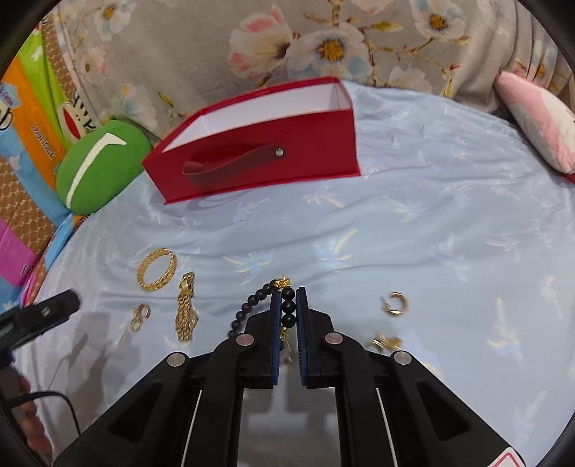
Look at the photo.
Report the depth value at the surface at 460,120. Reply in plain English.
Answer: 13 inches from the camera.
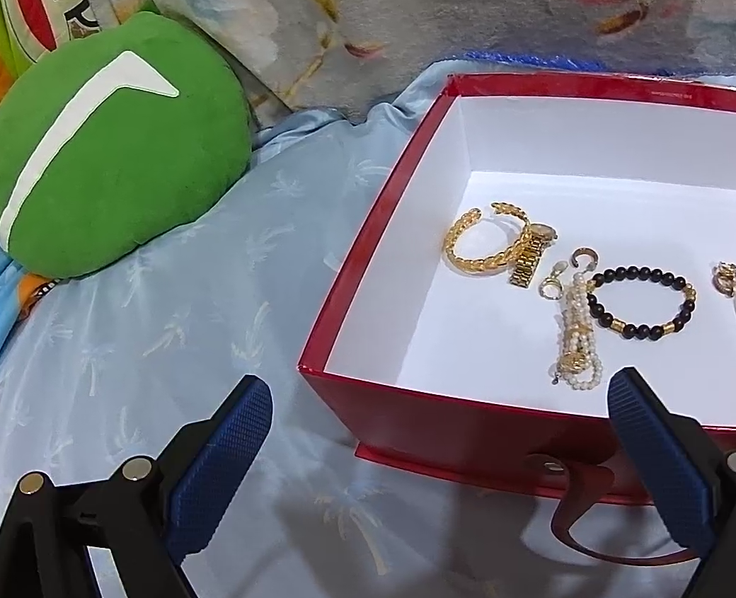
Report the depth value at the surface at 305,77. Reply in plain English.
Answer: 17 inches from the camera.
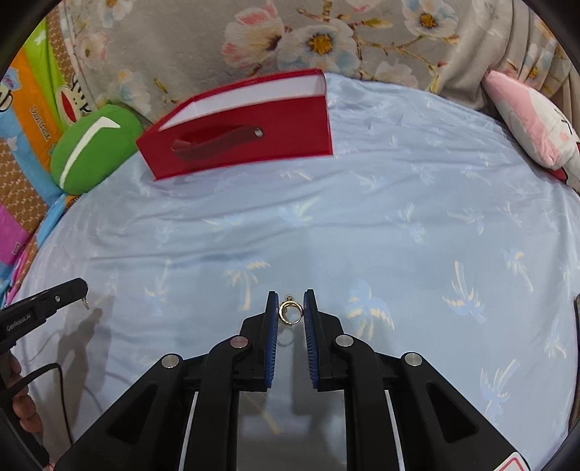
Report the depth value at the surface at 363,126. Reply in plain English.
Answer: 14 inches from the camera.
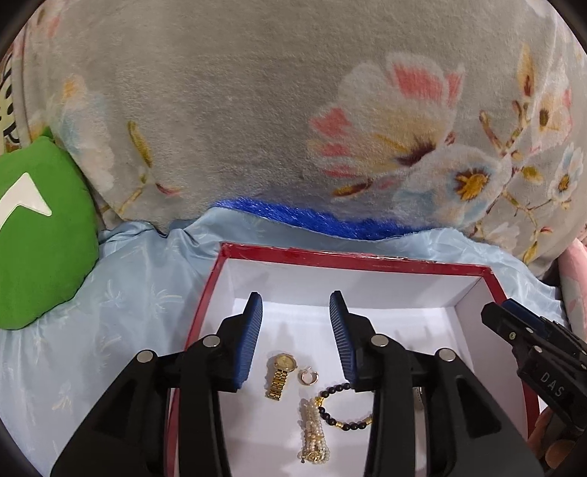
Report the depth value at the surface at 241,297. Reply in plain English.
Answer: 10 inches from the camera.
